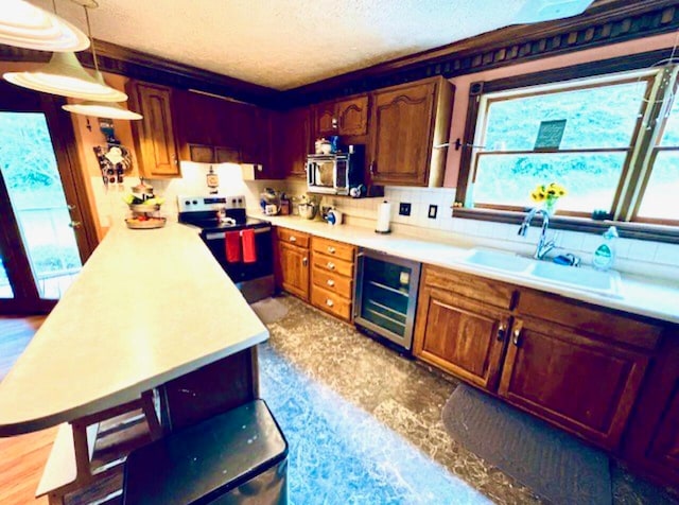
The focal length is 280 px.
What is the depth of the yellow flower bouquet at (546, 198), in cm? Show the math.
Edges: (555, 182), (538, 207)
Physical size ≈ 20.9 cm
Apparent size = √((555 − 538)² + (207 − 182)²) = 30 px
Distance from the camera = focal length × physical size / apparent size = 280 × 20.9 / 30 = 195.1 cm
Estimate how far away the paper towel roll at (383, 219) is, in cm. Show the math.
Edges: (384, 200), (383, 234)
Physical size ≈ 33.4 cm
Apparent size = √((384 − 383)² + (234 − 200)²) = 34 px
Distance from the camera = focal length × physical size / apparent size = 280 × 33.4 / 34 = 275.1 cm
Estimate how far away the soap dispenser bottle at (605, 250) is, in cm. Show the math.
Edges: (611, 225), (603, 269)
Physical size ≈ 28.4 cm
Apparent size = √((611 − 603)² + (269 − 225)²) = 45 px
Distance from the camera = focal length × physical size / apparent size = 280 × 28.4 / 45 = 176.7 cm
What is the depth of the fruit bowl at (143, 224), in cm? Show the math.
Edges: (125, 223), (166, 223)
Physical size ≈ 37.1 cm
Apparent size = 166 − 125 = 41 px
Distance from the camera = focal length × physical size / apparent size = 280 × 37.1 / 41 = 253.4 cm
